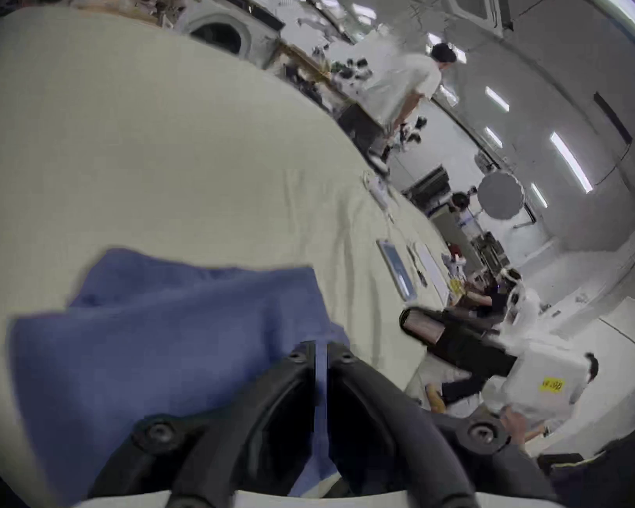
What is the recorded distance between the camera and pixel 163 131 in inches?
7.95

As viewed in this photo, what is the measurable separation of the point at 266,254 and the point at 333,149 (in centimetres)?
58.6

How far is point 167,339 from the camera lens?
4.76 inches

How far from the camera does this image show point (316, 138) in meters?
0.634

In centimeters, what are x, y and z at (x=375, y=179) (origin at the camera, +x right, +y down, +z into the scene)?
(19.4, -24.7, 70.0)

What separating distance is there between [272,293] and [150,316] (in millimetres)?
111

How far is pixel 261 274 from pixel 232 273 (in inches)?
1.20

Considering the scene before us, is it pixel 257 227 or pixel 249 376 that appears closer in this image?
pixel 249 376

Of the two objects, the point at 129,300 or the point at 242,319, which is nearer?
the point at 129,300

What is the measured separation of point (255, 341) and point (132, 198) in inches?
6.41

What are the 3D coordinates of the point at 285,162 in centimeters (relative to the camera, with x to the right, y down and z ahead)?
(-5.9, -16.9, 38.5)

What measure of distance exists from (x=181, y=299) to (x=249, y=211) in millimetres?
137

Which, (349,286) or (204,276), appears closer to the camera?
(204,276)

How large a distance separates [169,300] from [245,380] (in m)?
0.081

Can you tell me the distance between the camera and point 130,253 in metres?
0.126

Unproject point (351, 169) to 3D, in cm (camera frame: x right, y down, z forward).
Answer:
(11.2, -28.0, 70.0)

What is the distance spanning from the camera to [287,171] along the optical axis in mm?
370

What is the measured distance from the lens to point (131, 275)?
121mm

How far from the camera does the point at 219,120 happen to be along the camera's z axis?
0.304 meters

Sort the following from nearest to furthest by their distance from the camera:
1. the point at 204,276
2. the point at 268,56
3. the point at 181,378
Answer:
the point at 181,378
the point at 204,276
the point at 268,56

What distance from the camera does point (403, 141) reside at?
3575mm

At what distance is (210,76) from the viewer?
37.3 centimetres

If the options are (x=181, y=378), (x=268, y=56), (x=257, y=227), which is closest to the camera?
(x=181, y=378)
